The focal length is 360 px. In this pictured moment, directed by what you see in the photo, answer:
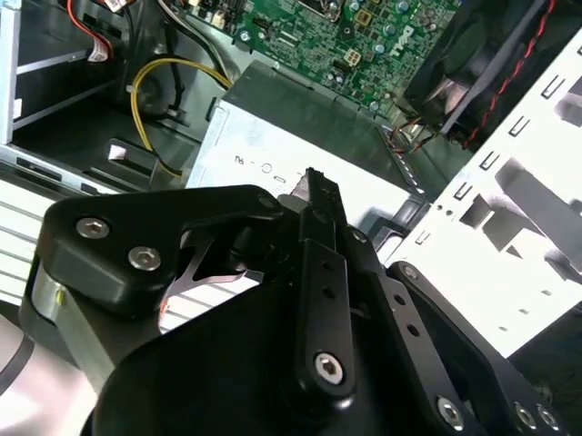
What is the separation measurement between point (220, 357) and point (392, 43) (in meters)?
0.315

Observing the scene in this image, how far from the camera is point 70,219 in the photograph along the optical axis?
76 millimetres

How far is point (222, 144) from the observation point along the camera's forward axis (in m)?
0.213

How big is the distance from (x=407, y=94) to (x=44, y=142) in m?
0.268

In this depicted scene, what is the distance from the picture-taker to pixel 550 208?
0.327 meters

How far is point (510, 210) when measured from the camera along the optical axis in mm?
395

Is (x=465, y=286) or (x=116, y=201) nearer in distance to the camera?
(x=116, y=201)

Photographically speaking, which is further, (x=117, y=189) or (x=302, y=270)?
(x=117, y=189)

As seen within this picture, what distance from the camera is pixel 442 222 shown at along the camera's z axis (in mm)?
219

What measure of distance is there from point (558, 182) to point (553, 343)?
188.0 centimetres

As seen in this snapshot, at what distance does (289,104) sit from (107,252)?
8.16 inches

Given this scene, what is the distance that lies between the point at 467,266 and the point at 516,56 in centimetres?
32.8

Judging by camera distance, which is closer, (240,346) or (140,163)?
(240,346)

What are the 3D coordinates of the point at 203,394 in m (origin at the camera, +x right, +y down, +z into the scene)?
(-0.014, 0.030, 0.059)

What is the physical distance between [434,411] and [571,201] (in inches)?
17.06

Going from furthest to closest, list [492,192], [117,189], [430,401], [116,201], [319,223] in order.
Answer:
[492,192]
[117,189]
[319,223]
[116,201]
[430,401]

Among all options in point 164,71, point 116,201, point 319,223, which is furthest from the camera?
point 164,71

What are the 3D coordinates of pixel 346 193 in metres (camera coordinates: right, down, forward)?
(0.035, -0.013, 0.227)

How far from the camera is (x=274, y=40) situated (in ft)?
1.022

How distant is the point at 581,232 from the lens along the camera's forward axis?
0.939 feet

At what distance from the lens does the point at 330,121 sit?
27.7 centimetres

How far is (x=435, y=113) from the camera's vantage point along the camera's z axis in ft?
0.766

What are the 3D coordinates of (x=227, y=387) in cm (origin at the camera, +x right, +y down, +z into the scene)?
(-1.1, 3.0, 6.2)
